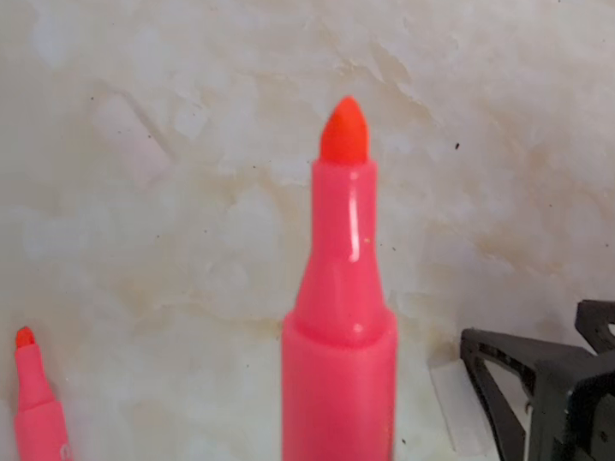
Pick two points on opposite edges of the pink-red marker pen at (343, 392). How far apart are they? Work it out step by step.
Actual size ≈ 1.3 cm
Endpoints: (282, 392), (394, 392)
Size in the image = 394 − 282 = 112 px
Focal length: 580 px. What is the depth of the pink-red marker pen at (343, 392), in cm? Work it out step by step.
Distance from the camera = focal length × actual size / size in the image = 580 × 1.3 / 112 = 6.7 cm
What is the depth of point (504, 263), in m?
0.29
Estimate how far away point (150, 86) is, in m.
0.26
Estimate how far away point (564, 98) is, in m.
0.35
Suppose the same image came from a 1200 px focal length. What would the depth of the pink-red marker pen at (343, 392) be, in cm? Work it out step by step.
Distance from the camera = focal length × actual size / size in the image = 1200 × 1.3 / 112 = 13.9 cm
